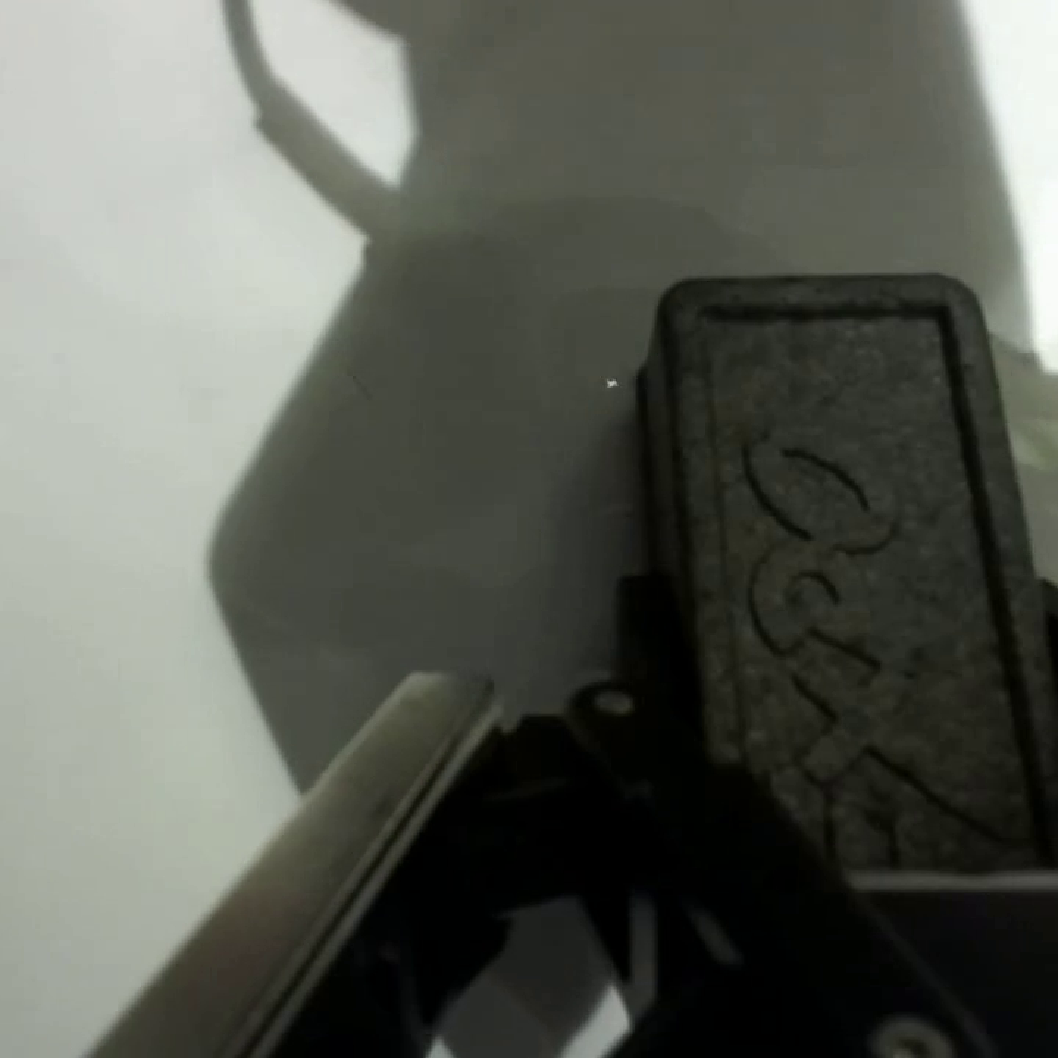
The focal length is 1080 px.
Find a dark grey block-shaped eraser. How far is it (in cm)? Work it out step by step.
Pixel: (838, 509)
Endpoints: (683, 614), (1027, 544)
Apparent size = √((1027 - 683)² + (614 - 544)²) = 351 px
Real size ≈ 4.6 cm
Depth = focal length · real size / apparent size = 1080 · 4.6 / 351 = 14.2 cm
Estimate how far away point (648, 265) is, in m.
0.200
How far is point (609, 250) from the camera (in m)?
0.201
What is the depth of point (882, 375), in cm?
14.7
